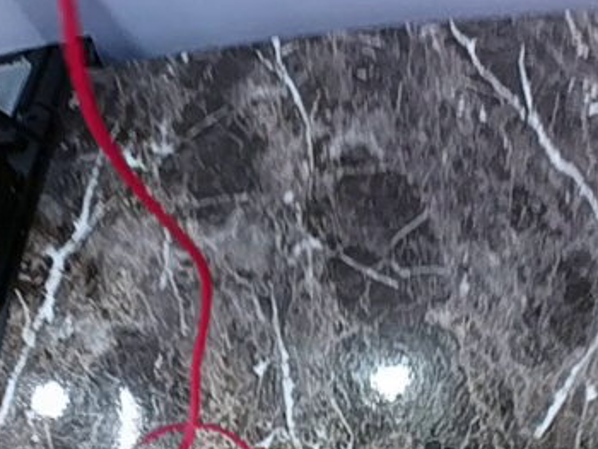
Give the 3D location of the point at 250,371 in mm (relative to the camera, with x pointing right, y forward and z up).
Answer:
(-27, 325, -83)

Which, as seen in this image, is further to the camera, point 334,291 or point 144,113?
point 144,113

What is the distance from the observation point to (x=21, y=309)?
0.362 metres

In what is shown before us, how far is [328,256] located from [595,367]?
0.580 ft

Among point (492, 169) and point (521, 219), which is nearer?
point (521, 219)

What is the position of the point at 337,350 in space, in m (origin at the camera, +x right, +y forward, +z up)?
(0.022, 0.329, -0.072)

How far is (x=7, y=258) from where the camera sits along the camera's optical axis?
38.1 centimetres

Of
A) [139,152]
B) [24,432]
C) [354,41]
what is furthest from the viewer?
[354,41]

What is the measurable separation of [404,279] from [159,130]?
0.230 meters

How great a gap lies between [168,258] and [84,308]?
0.211 feet

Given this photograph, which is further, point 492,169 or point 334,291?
point 492,169

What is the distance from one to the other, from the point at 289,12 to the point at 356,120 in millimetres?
179

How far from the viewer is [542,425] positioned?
288 mm

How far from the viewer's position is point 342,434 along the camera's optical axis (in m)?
0.299

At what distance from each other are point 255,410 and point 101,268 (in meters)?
0.146

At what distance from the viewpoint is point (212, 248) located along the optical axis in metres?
0.379

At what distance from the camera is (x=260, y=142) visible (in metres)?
0.434

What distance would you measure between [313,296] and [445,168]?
0.133m

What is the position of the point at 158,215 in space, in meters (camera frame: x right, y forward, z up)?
(-0.095, 0.389, 0.005)

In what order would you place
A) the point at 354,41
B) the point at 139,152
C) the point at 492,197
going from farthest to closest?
the point at 354,41 > the point at 139,152 > the point at 492,197

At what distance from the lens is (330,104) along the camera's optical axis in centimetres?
45.0

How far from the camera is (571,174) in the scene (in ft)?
1.261

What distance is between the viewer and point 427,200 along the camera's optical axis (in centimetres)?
38.5
